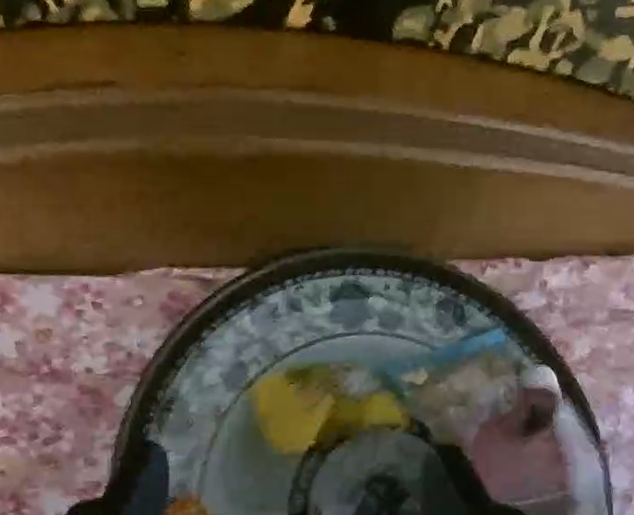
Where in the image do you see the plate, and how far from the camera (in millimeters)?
(173, 382), 153 millimeters

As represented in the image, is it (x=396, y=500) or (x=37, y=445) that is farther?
(x=396, y=500)

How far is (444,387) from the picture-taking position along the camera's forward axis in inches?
7.34

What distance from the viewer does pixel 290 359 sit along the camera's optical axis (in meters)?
0.177

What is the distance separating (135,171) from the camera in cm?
14.0

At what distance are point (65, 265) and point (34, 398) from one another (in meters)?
0.043

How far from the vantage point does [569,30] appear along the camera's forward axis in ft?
0.606

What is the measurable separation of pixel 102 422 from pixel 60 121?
0.091m

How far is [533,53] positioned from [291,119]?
0.109m

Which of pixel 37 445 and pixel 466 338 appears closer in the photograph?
pixel 37 445

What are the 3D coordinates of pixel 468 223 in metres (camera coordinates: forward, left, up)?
(0.194, -0.055, 0.013)

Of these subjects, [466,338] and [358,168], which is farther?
[466,338]

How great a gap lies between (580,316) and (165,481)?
0.184 m

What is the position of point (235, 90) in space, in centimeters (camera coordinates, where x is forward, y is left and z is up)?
(14.5, 2.2, 4.7)

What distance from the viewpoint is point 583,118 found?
0.648 ft

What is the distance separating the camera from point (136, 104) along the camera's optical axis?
5.31 inches

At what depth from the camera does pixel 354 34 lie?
0.170 metres

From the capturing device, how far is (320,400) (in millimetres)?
174
